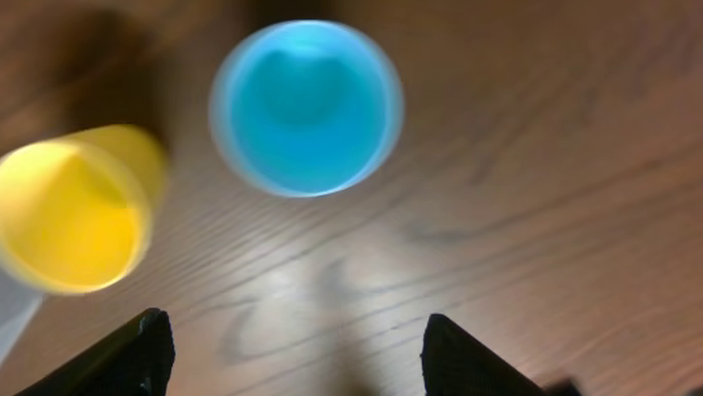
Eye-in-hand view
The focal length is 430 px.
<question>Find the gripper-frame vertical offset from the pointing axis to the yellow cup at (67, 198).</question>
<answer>down by 3.6 cm</answer>
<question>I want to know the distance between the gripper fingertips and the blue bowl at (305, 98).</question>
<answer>approximately 18.7 cm</answer>
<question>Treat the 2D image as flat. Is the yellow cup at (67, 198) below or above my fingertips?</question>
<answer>above</answer>
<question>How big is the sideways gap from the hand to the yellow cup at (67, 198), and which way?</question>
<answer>left by 13.2 cm</answer>
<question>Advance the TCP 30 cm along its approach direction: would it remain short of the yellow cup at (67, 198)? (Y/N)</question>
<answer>N</answer>
